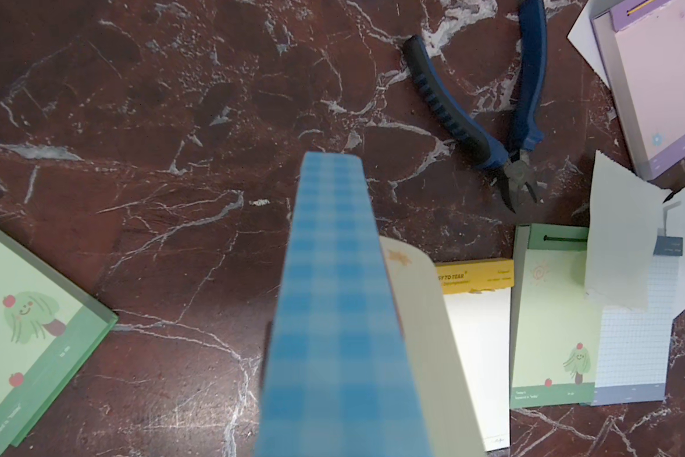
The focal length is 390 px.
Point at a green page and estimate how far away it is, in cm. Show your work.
Pixel: (556, 325)
Endpoints: (554, 404), (559, 226)
Span in the image = sqrt((559 - 554)^2 + (404 - 226)^2) = 178 px
Physical span: about 14.3 cm
Depth = focal length * physical span / span in the image = 390 * 14.3 / 178 = 31.3 cm
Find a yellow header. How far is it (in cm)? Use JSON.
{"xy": [467, 276], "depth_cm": 29.8}
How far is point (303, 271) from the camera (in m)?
0.06
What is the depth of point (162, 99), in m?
0.24
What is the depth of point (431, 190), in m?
0.30
